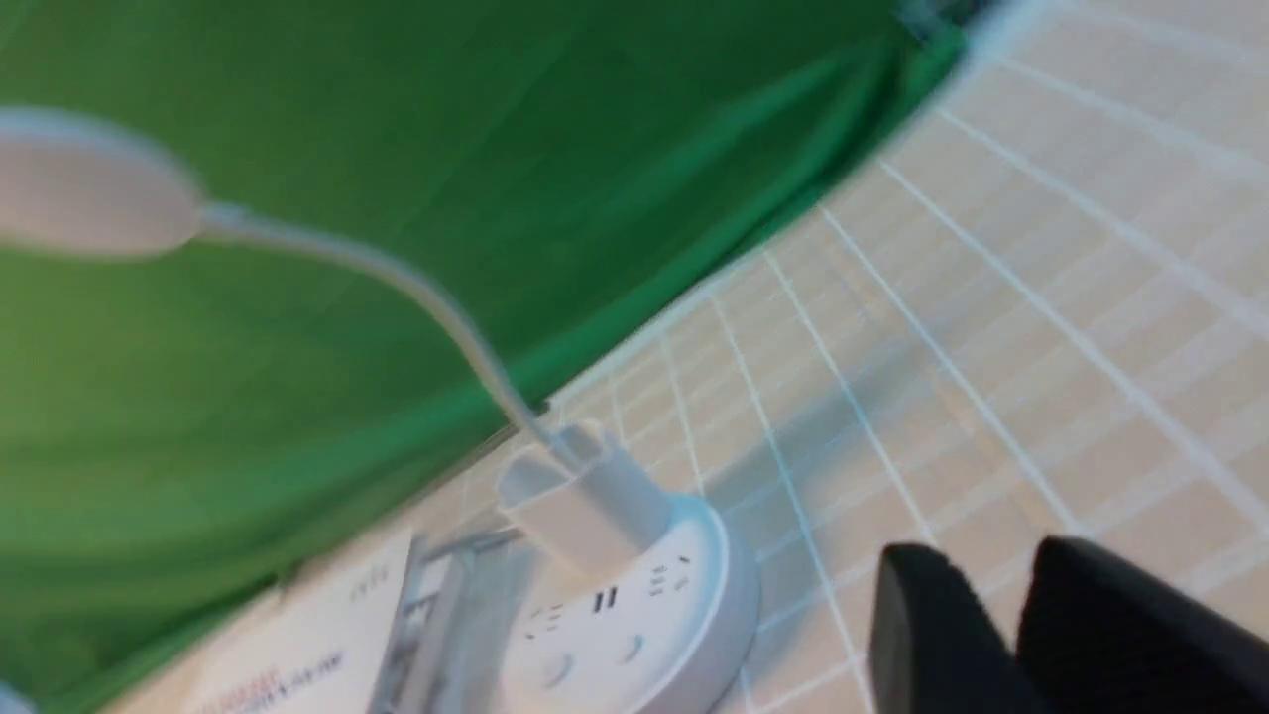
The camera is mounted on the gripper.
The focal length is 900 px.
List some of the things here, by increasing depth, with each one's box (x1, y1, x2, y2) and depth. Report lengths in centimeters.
1. white desk lamp: [0, 108, 758, 714]; 40.9 cm
2. green curtain: [0, 0, 961, 712]; 71.6 cm

